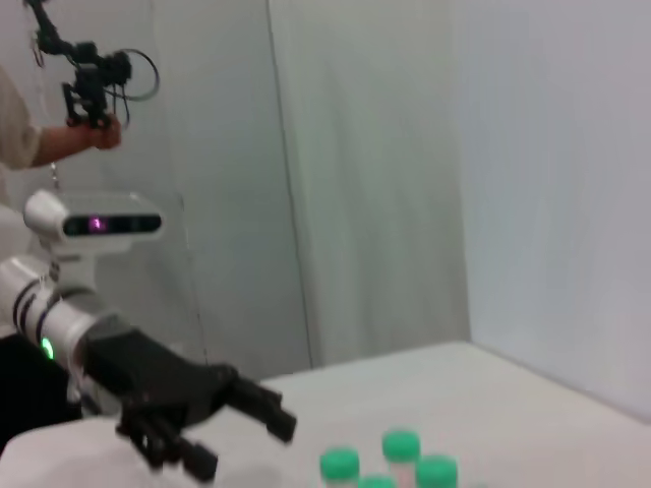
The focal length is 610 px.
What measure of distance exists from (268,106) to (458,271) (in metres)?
1.119

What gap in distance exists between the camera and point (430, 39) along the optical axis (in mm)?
1146

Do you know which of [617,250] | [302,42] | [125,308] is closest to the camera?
[617,250]

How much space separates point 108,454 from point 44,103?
1.556 meters

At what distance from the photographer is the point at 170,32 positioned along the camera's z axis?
1973 millimetres

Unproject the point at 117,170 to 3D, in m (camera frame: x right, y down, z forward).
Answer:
(-0.693, -0.243, 2.000)

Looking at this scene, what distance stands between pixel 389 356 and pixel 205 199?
1.343 m

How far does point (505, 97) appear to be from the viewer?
0.739m

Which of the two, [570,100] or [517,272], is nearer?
[570,100]

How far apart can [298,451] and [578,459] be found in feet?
0.861

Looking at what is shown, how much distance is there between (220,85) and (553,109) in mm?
1543

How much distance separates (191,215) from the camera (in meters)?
2.085

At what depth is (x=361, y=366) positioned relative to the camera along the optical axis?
33.49 inches

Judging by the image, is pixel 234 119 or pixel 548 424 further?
pixel 234 119

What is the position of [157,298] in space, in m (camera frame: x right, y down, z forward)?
(-0.596, 0.180, 2.102)

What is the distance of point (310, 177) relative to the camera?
1.924 m

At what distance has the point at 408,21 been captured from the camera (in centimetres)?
120.9

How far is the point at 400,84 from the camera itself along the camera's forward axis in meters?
1.283

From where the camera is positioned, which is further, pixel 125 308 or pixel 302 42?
pixel 125 308

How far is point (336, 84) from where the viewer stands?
1595 millimetres

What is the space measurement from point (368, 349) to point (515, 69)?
1.133 m

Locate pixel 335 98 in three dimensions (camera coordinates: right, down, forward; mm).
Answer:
(7, -387, 1618)

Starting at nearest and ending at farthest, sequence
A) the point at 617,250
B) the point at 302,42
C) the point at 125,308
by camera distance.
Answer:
1. the point at 617,250
2. the point at 302,42
3. the point at 125,308
